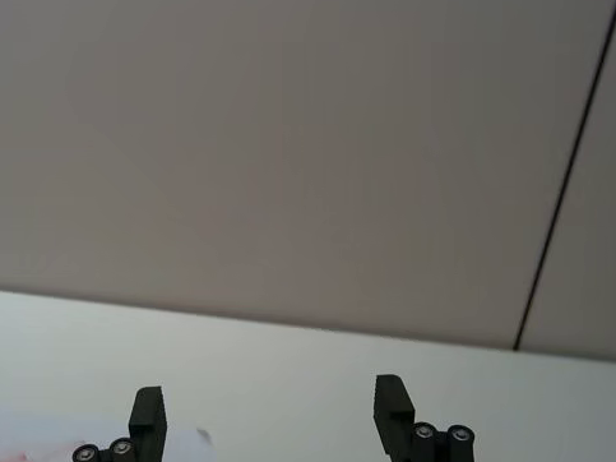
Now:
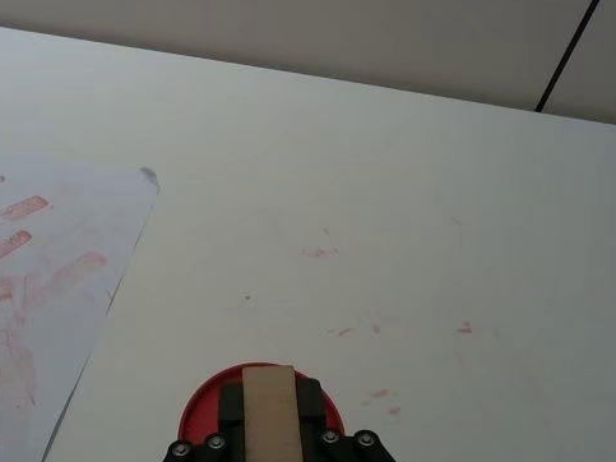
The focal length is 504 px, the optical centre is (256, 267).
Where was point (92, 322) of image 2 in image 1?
out of view
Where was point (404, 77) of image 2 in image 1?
[397, 330]
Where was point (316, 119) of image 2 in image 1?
[329, 373]
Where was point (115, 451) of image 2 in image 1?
out of view
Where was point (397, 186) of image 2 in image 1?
hidden
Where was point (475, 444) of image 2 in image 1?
out of view
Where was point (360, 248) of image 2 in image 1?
out of view
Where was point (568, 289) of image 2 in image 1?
out of view
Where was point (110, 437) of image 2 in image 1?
out of view
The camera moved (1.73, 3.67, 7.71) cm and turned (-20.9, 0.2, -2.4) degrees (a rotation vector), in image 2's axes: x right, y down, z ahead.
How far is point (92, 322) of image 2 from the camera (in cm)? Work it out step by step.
Same point in image 1: out of view, so can't triangulate
Depth by eye ≈ 23.5 cm
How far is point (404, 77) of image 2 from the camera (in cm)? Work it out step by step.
Same point in image 1: (397, 330)
Lens distortion: small
Corrected for the turn = (397, 330) rotated by (20.9, -0.2, 2.4) degrees = (399, 150)
Parallax in y = 150 - 77 = 73 px
Pixels from centre = 150 - 267 = -117 px
Depth = (focal length × move down - pixels from centre × move ahead) / parallax = (504 × 3.67 - (-117) × 7.71) / 73 = (1849.68 - (-902.07)) / 73 = 2751.75 / 73 = 37.7 cm
